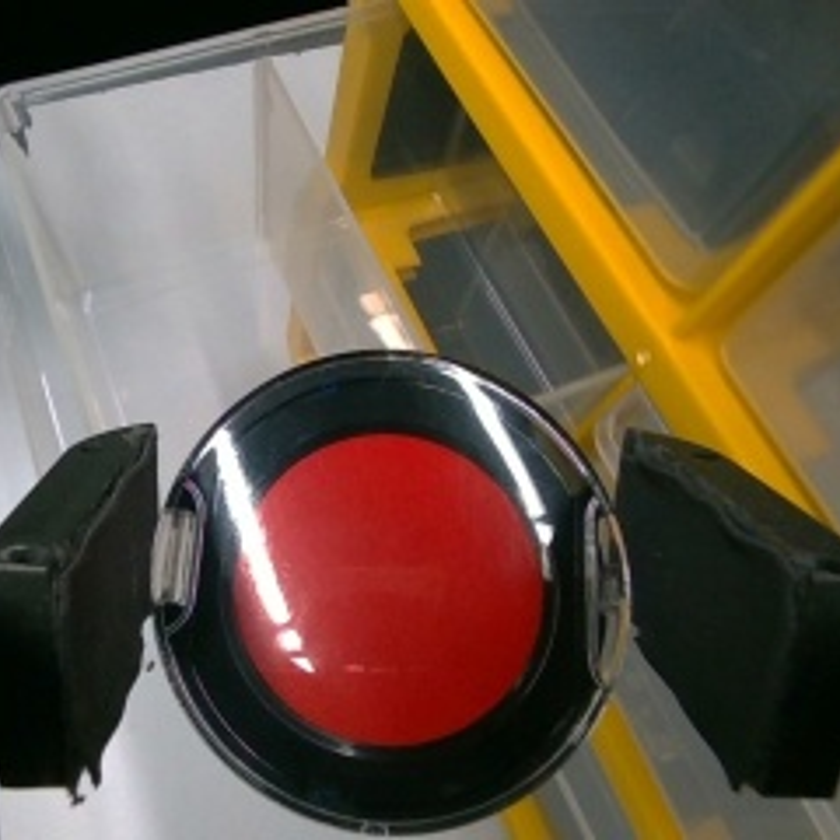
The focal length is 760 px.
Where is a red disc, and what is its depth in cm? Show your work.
Pixel: (390, 565)
Opposite edges: (388, 435), (388, 743)
Apparent size = 743 - 435 = 308 px
Physical size ≈ 3.3 cm
Depth = focal length * physical size / apparent size = 760 * 3.3 / 308 = 8.1 cm
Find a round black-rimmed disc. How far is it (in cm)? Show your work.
Pixel: (376, 631)
Opposite edges: (190, 593), (586, 593)
Apparent size = 586 - 190 = 396 px
Physical size ≈ 4.3 cm
Depth = focal length * physical size / apparent size = 760 * 4.3 / 396 = 8.3 cm
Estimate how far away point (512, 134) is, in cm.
16.1
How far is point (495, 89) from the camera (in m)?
0.16
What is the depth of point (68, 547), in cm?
6.9
